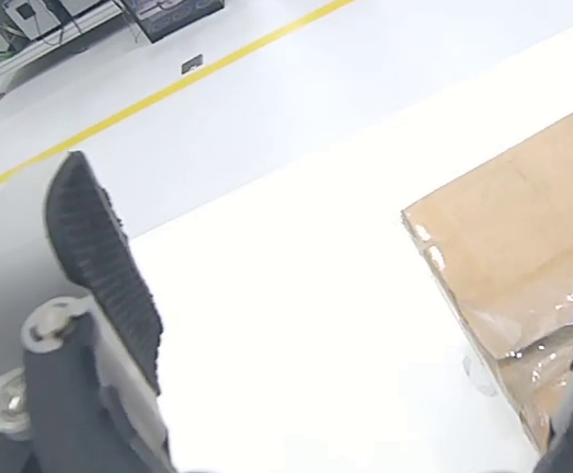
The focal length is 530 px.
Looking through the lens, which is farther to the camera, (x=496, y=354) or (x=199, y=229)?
(x=199, y=229)

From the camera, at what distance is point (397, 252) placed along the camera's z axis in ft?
1.671

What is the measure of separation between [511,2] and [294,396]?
175.0 cm

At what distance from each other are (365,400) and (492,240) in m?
0.214

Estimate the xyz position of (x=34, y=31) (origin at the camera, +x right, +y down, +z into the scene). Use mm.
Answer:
(-1504, -1219, 3154)

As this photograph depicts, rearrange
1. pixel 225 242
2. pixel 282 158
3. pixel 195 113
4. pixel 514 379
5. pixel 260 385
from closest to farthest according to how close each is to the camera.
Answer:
pixel 514 379 → pixel 260 385 → pixel 225 242 → pixel 282 158 → pixel 195 113

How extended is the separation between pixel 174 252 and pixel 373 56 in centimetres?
145.4

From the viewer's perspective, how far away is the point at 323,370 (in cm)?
47.2

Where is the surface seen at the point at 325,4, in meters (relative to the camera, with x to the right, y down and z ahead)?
(0.173, -1.055, 2.292)

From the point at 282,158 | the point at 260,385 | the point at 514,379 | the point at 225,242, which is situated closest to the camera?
the point at 514,379

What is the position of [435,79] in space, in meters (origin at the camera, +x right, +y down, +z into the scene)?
(0.482, -0.509, 1.624)

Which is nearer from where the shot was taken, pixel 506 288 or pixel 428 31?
pixel 506 288

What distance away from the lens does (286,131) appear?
1.811 meters

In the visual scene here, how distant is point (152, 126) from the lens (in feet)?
7.379

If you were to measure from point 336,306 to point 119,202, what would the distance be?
64.36 inches

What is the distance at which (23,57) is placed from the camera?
3.191m

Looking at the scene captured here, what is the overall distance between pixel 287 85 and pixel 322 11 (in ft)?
1.754

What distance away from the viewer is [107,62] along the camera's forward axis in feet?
9.718

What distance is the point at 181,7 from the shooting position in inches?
109.65

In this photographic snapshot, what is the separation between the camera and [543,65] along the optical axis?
555 millimetres

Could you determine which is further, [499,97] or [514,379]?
[499,97]

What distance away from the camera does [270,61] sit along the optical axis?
2170 millimetres

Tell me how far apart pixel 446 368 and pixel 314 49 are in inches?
73.37
